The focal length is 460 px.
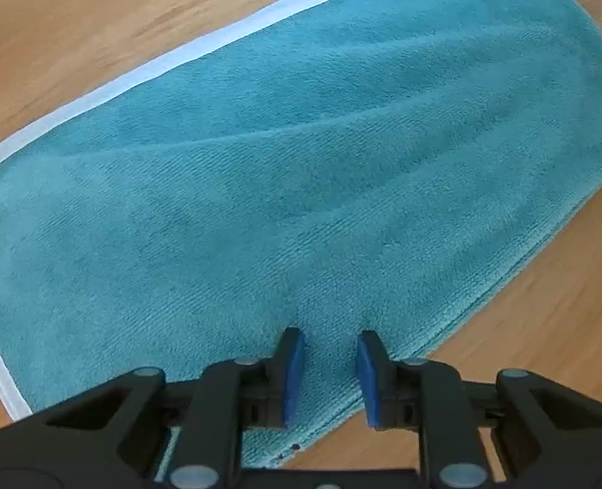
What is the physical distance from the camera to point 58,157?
6.88 inches

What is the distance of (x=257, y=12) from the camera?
20.4cm

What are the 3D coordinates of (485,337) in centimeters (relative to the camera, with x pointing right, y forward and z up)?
(7.1, 16.7, -3.7)

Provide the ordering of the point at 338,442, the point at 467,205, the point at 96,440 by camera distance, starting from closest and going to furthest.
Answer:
the point at 96,440, the point at 338,442, the point at 467,205

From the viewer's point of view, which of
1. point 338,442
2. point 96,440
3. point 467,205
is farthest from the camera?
point 467,205

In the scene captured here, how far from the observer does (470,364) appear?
16.4 centimetres

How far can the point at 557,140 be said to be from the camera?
0.19 m

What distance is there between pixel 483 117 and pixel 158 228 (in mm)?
146

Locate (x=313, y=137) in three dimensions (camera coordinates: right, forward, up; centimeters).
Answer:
(0.5, 17.8, 4.2)

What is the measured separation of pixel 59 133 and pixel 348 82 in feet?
0.43

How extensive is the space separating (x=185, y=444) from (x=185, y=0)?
21.6 cm

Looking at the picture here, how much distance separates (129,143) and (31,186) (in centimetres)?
4.7

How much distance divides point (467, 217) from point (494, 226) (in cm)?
1.3

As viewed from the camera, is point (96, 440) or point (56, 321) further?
point (56, 321)

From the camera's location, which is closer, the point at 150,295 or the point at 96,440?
the point at 96,440

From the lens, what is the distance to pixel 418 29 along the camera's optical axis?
0.667 ft

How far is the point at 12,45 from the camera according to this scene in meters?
0.20

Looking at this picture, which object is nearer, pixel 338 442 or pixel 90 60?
pixel 338 442

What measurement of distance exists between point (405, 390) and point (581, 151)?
167 millimetres

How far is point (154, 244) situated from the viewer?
6.42 inches

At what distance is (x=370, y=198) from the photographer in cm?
17.4

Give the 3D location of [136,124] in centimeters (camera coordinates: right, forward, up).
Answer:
(-7.0, 18.2, 5.0)

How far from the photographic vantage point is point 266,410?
9.5 centimetres
